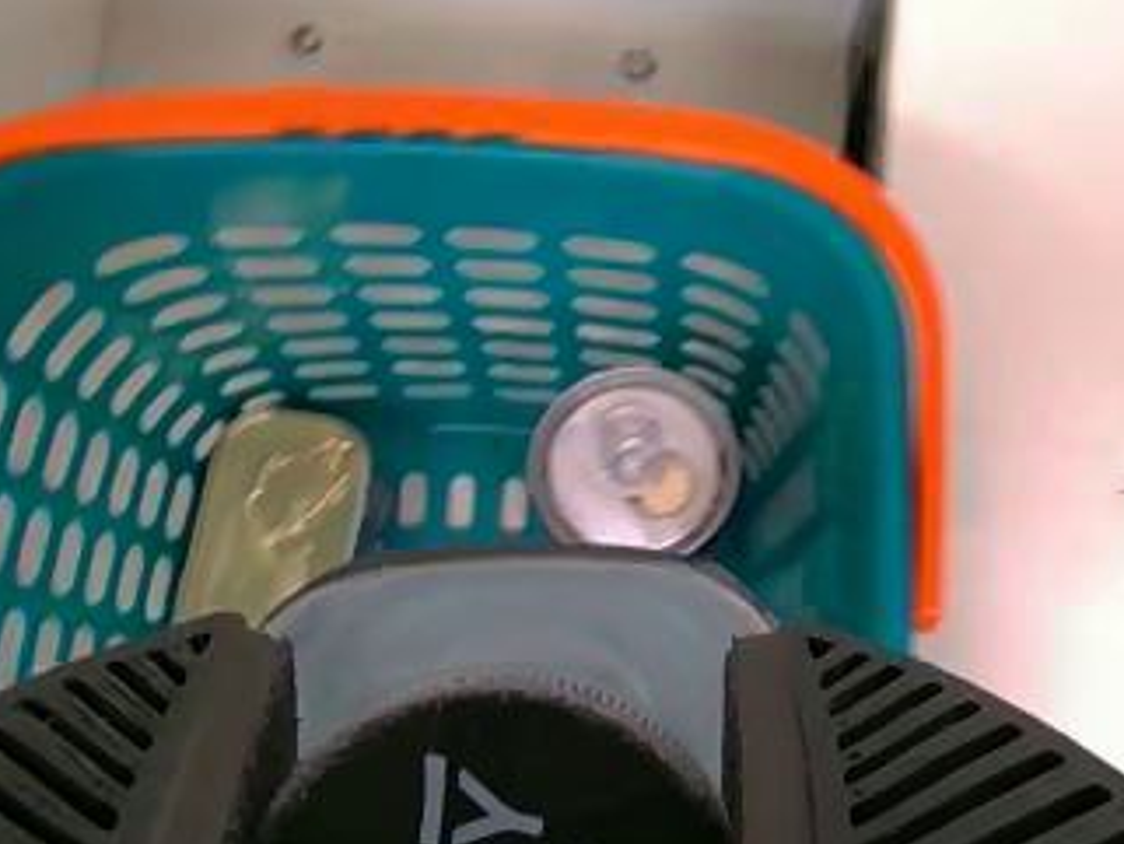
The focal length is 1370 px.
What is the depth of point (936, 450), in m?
0.304
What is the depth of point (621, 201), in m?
0.363
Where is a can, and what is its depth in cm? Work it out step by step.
Position in the image: (632, 453)
Opposite edges: (530, 460), (733, 460)
Size in the image = 733 - 530 = 203 px
True size ≈ 5.3 cm
Distance from the camera = focal length * true size / size in the image = 1370 * 5.3 / 203 = 35.8 cm
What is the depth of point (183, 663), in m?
0.114
